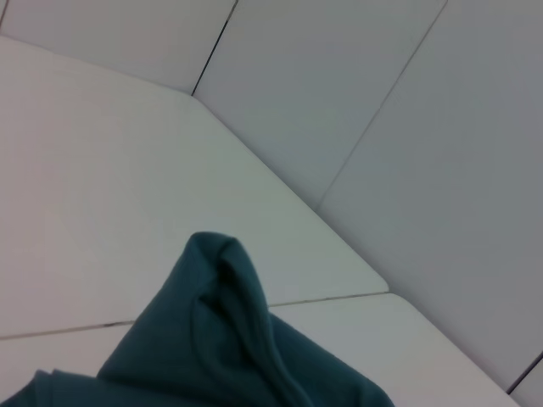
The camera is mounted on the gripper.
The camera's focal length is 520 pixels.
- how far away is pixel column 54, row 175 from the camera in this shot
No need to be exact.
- 54 cm.
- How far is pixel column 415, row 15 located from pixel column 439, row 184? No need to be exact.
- 26 cm.
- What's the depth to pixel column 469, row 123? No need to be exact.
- 73 cm.
